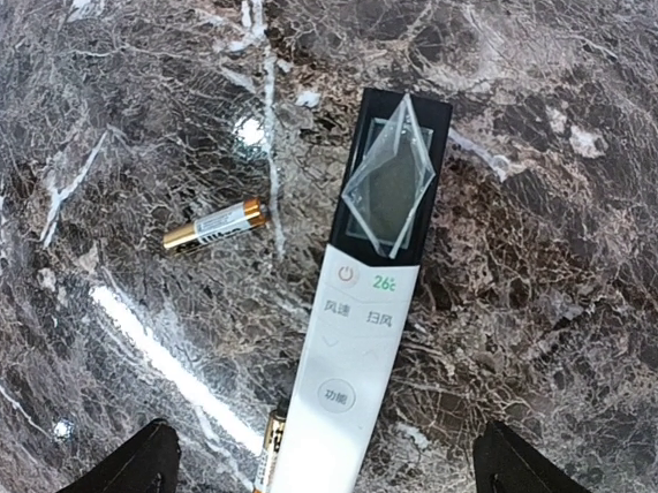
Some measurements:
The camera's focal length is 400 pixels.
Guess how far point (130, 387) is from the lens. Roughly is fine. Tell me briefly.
The range from the camera to point (130, 387) is 16 cm.

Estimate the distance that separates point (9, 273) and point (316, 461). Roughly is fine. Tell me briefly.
Point (316, 461) lies at a distance from point (9, 273) of about 20 cm.

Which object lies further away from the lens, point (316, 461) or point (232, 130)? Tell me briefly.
Seen from the camera, of point (316, 461) and point (232, 130) the further one is point (232, 130).

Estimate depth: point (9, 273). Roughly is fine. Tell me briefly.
From where the picture was taken, point (9, 273) is about 18 cm away.

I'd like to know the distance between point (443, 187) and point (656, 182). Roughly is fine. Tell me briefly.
The straight-line distance between point (443, 187) and point (656, 182) is 9 cm.

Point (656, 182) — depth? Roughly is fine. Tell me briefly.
From where the picture was taken, point (656, 182) is about 12 cm away.

